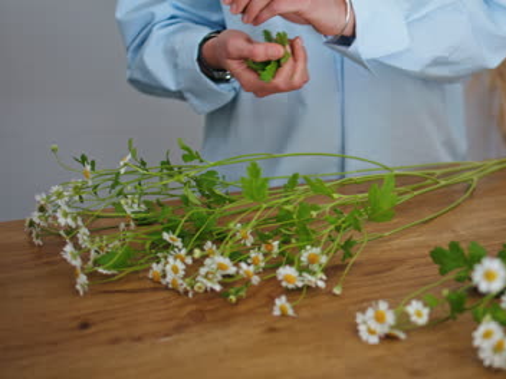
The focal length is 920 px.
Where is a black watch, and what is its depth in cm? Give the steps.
Pixel: (206, 68)
Edges: (203, 38), (219, 82)
Span in pixels = √((219 − 203)² + (82 − 38)²) = 47 px
Actual span ≈ 5.9 cm
Distance = focal length × actual span / span in pixels = 920 × 5.9 / 47 = 115.5 cm
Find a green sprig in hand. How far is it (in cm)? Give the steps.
Pixel: (270, 65)
Edges: (260, 78), (283, 32)
Span in pixels = √((283 − 260)² + (78 − 32)²) = 51 px
Actual span ≈ 5.4 cm
Distance = focal length × actual span / span in pixels = 920 × 5.4 / 51 = 97.4 cm
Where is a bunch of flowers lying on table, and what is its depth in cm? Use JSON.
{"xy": [237, 220], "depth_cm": 76.9}
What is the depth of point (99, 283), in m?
0.78
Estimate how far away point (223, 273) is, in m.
0.73
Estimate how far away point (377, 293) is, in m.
0.75
